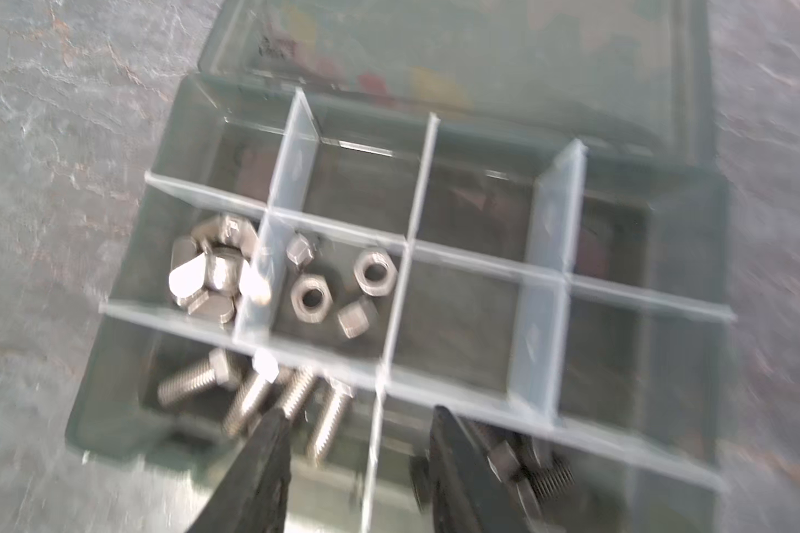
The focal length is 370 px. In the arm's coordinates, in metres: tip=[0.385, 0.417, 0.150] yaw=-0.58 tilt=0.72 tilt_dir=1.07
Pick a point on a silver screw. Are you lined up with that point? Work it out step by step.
Silver screw: at (340, 395)
Going straight down, the gripper lands at: (367, 388)
Gap right in the picture ≈ -0.017 m
Gap up in the picture ≈ -0.009 m
Picture right, in the arm's axes = (cos(yaw), sin(yaw)) = (cos(-0.58), sin(-0.58)) = (0.836, -0.548)
Picture up, in the arm's axes = (-sin(yaw), cos(yaw)) = (0.548, 0.836)
Move = gap right × picture right + gap up × picture up = -0.017 × (0.836, -0.548) + (-0.009) × (0.548, 0.836) = (-0.019, 0.002) m
New position = tip + move = (0.385, 0.417) + (-0.019, 0.002) = (0.366, 0.419) m
Distance to move = √((-0.019)² + 0.002²) = 0.019 m
Lined up (within 0.02 m)? 0.019 < 0.02, so yes
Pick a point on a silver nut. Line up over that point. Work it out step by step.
Silver nut: at (311, 296)
Going straight down, the gripper lands at: (367, 388)
Gap right in the picture ≈ -0.037 m
Gap up in the picture ≈ 0.042 m
Picture right, in the arm's axes = (cos(yaw), sin(yaw)) = (cos(-0.58), sin(-0.58)) = (0.836, -0.548)
Picture up, in the arm's axes = (-sin(yaw), cos(yaw)) = (0.548, 0.836)
Move = gap right × picture right + gap up × picture up = -0.037 × (0.836, -0.548) + 0.042 × (0.548, 0.836) = (-0.008, 0.055) m
New position = tip + move = (0.385, 0.417) + (-0.008, 0.055) = (0.377, 0.472) m
Distance to move = √((-0.008)² + 0.055²) = 0.056 m
Lined up already (within 0.02 m)? 0.056 ≥ 0.02, so no
